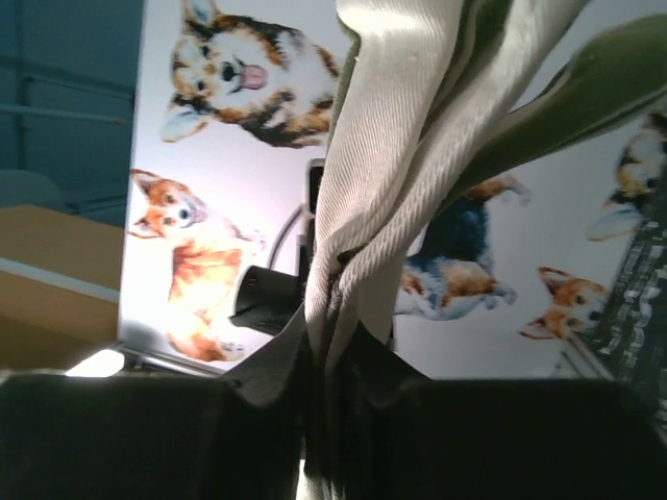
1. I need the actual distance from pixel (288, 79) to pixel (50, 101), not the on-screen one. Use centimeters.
272.6 cm.
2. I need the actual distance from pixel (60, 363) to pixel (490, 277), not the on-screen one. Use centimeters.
119.9 cm.
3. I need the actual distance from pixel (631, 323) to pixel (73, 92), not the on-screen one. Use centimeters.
319.9 cm.
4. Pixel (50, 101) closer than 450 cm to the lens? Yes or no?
Yes.
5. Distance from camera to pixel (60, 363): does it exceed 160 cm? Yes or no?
No.
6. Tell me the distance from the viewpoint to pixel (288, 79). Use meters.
0.752 m.
